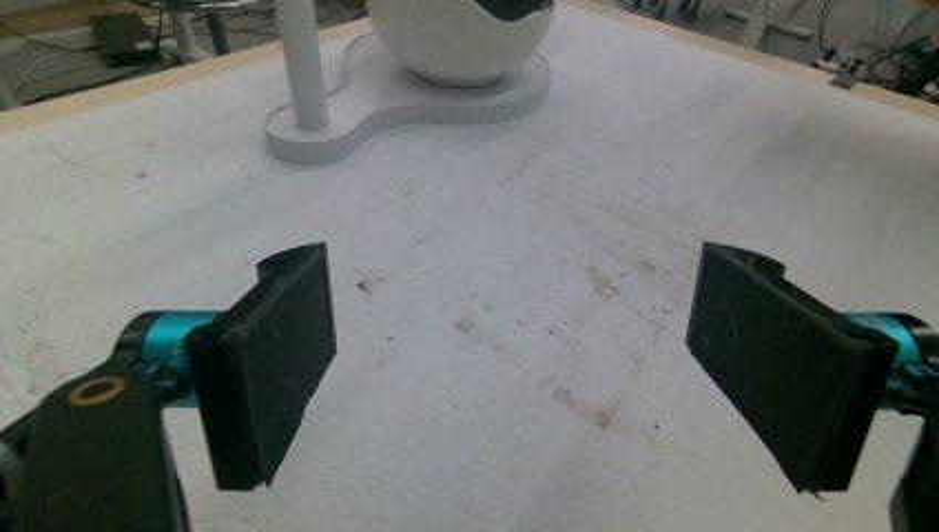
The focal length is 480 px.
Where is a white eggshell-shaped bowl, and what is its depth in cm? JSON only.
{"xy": [461, 47], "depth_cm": 31.2}
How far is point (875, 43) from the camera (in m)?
2.250
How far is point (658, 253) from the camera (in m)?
0.260
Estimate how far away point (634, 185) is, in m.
0.306
